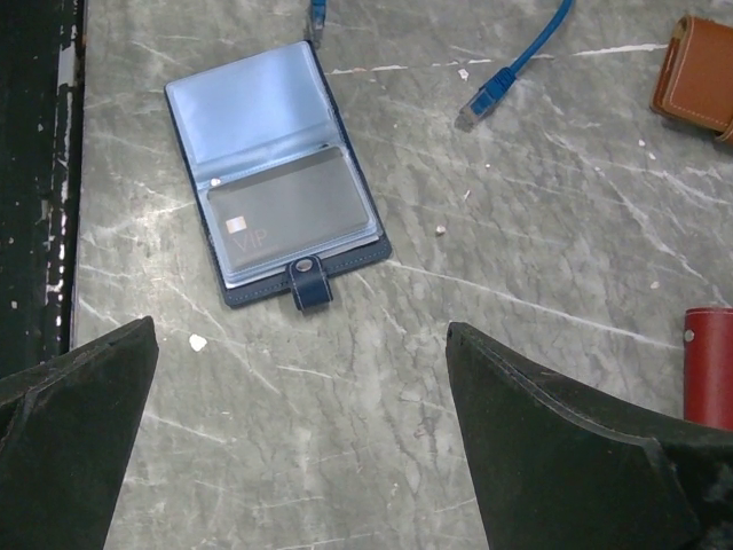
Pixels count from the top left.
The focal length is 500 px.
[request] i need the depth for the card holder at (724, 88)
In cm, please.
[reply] Roughly 30 cm from the viewpoint.
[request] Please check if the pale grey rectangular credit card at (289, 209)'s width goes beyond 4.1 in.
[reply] nope
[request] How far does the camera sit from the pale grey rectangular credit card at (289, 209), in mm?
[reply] Estimated at 296 mm.
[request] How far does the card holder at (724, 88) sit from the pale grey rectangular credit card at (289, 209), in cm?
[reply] Approximately 28 cm.
